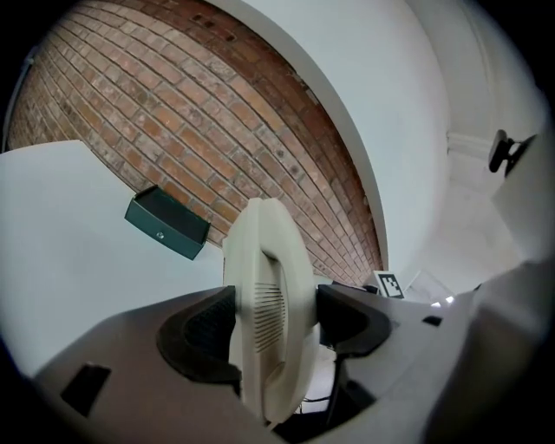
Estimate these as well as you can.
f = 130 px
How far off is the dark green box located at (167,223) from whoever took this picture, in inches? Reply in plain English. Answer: The dark green box located at (167,223) lies at roughly 12.0 inches from the camera.
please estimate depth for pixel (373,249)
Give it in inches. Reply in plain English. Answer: From where the picture was taken, pixel (373,249) is about 40.3 inches away.
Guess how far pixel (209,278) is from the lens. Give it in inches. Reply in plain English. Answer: From where the picture was taken, pixel (209,278) is about 14.9 inches away.
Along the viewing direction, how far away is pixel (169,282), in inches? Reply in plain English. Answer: From the viewpoint of this photo, pixel (169,282) is 10.4 inches away.
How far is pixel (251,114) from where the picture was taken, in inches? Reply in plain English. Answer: The camera sees pixel (251,114) at a depth of 14.1 inches.
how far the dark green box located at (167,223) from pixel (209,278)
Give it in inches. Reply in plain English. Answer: The 3D distance between the dark green box located at (167,223) and pixel (209,278) comes to 8.4 inches.
